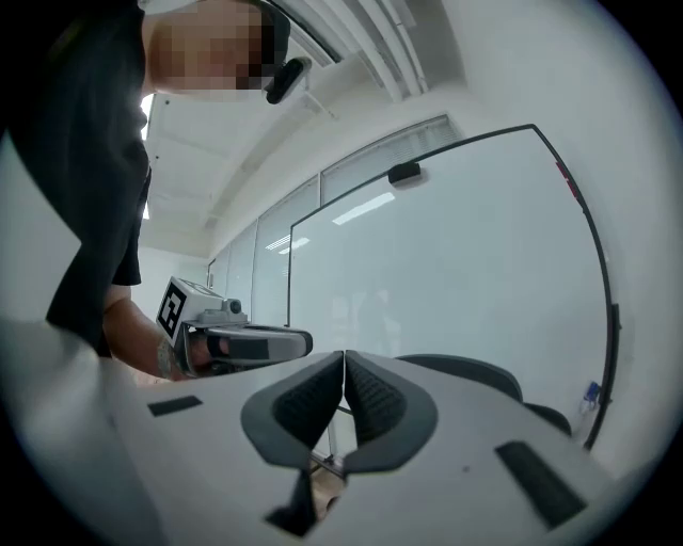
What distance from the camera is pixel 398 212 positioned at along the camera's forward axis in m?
0.513

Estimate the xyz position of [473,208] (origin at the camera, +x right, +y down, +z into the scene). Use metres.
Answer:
(0.367, -0.182, 0.368)

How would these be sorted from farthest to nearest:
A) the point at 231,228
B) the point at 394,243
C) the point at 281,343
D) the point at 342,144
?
1. the point at 231,228
2. the point at 342,144
3. the point at 394,243
4. the point at 281,343

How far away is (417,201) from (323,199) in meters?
0.973

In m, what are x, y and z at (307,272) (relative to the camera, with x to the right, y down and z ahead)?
(-0.170, -0.001, 0.754)

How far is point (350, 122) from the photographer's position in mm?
1207

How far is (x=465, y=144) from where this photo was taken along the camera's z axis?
378 millimetres

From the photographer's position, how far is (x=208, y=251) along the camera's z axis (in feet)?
10.837

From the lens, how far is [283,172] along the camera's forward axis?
1720 millimetres

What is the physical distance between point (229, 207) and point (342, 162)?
283.4 cm

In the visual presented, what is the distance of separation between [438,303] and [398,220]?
290 millimetres

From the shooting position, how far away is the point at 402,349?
0.443 metres

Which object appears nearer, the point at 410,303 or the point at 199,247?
the point at 410,303

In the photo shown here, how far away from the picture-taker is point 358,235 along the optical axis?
60.3cm

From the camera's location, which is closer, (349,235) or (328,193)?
(349,235)

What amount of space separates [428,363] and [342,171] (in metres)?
1.388

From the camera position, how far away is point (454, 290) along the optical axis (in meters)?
0.383

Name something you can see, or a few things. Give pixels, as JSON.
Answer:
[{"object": "glass partition", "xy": [448, 245]}]
